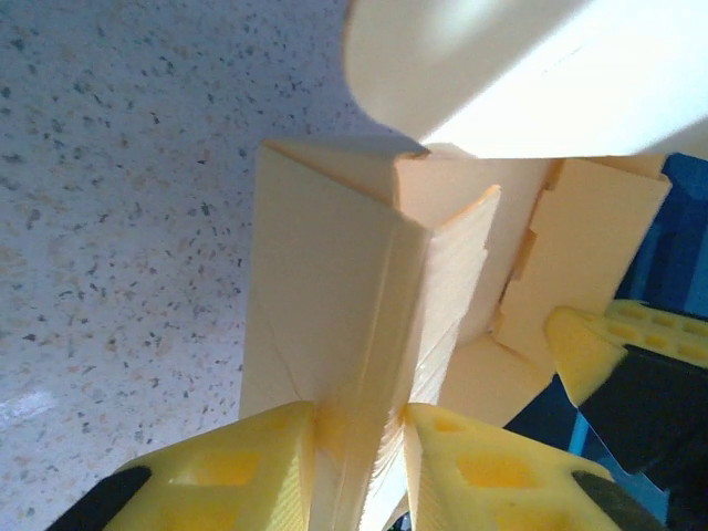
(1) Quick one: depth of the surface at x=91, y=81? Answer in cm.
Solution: 10.5 centimeters
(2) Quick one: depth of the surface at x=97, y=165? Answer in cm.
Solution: 11.1 centimeters
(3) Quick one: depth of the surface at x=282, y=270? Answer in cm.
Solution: 9.0 centimeters
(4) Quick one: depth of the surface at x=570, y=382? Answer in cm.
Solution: 18.2 centimeters
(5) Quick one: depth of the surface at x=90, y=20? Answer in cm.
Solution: 10.2 centimeters
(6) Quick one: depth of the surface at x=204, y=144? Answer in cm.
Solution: 14.2 centimeters
